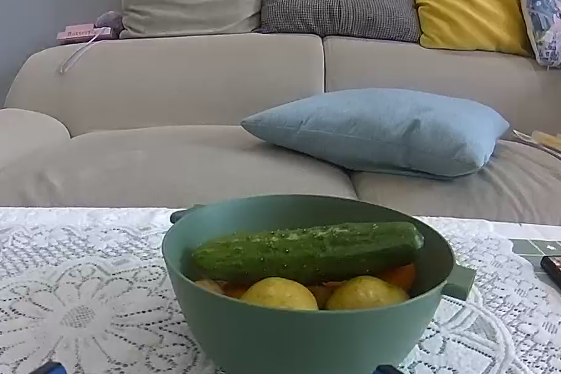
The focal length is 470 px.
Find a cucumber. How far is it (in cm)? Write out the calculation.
Pixel: (322, 254)
Edge pixels: (194, 266), (421, 245)
Size in pixels = sqrt((421 - 194)^2 + (266 - 245)^2) = 228 px
Actual size: about 15.7 cm
Depth = focal length * actual size / size in pixels = 470 * 15.7 / 228 = 32.4 cm
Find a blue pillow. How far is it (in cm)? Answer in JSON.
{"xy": [360, 130], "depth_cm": 74.9}
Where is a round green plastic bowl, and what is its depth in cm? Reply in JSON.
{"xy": [291, 353], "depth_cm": 24.4}
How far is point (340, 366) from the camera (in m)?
0.248
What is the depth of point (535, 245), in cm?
49.5
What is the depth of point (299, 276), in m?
0.311
